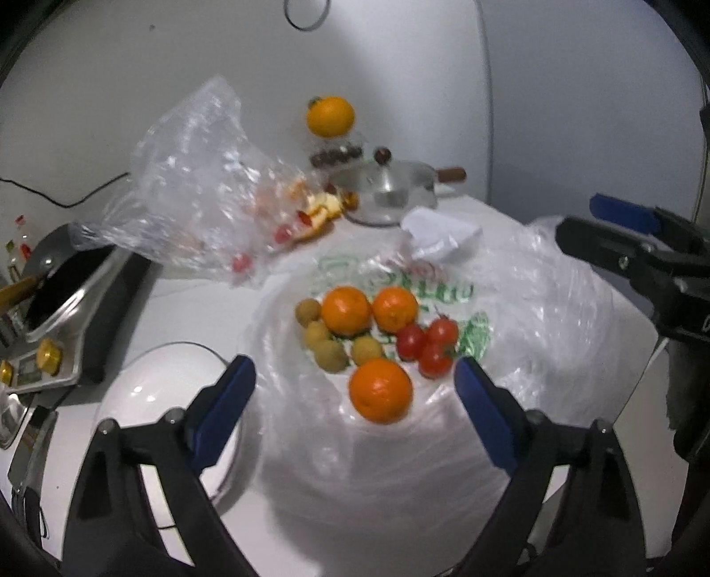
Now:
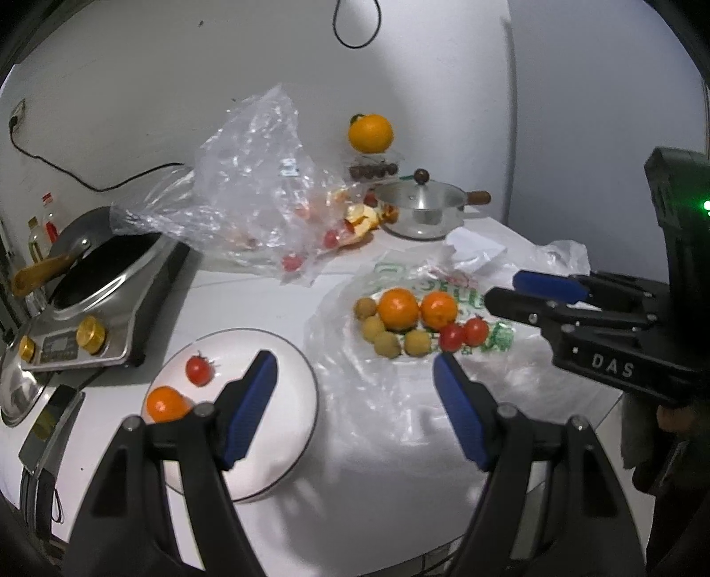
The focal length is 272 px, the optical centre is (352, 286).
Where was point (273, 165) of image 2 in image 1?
[215, 161]
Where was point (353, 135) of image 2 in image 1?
[312, 120]
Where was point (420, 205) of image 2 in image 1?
[386, 188]
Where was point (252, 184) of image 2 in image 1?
[192, 184]
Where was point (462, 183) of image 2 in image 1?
[435, 161]
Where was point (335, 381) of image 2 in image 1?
[270, 398]
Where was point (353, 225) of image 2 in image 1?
[310, 217]
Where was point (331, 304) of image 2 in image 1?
[265, 310]
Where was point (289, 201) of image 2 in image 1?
[234, 197]
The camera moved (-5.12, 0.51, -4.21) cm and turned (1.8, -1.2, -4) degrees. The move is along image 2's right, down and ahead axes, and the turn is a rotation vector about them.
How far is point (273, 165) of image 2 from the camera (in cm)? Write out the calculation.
Same point in image 1: (215, 161)
Lens distortion: too large to triangulate
Depth ≈ 35.2 cm
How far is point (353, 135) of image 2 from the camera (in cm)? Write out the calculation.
Same point in image 1: (312, 120)
Lens distortion: too large to triangulate
Depth ≈ 51.4 cm
